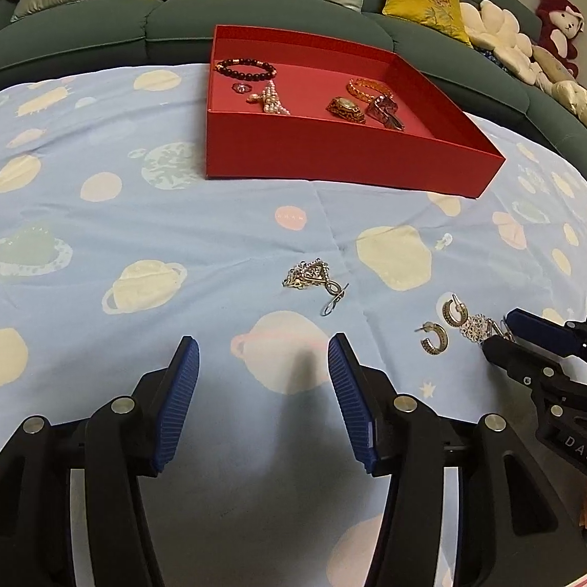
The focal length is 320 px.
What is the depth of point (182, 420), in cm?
9.0
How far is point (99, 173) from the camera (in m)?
0.193
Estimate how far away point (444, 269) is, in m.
0.183
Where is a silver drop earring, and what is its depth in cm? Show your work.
Position in the image: (314, 277)
Edges: (294, 266), (339, 300)
Apparent size = √((339 − 294)² + (300 − 266)²) = 56 px
Real size ≈ 3.0 cm
Depth = focal length × real size ÷ apparent size = 320 × 3.0 ÷ 56 = 17.1 cm
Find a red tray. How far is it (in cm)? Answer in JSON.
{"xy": [345, 162], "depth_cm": 19.9}
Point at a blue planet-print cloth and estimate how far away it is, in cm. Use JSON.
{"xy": [58, 208], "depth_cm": 17.2}
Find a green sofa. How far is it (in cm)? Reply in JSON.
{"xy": [171, 19], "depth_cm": 61.9}
